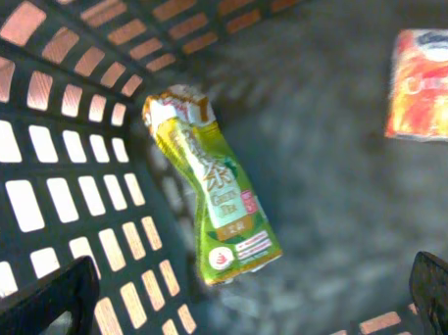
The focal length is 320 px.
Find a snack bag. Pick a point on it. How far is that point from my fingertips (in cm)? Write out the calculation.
Where the fingertips would meet: at (253, 272), depth ~ 9.5 cm
Snack bag: at (237, 241), depth ~ 19.6 cm
Ahead = object depth - fingertip depth = 19.6 - 9.5 = 10.1 cm
Right of the fingertips ~ -1.1 cm
Down from the fingertips ~ 1.7 cm
Straight-line distance = sqrt(ahead**2 + right**2 + down**2) = sqrt(10.1**2 + (-1.1)**2 + 1.7**2) = 10.3 cm
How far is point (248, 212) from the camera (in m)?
0.203
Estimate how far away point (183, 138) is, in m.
0.198
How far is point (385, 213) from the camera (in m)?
0.236
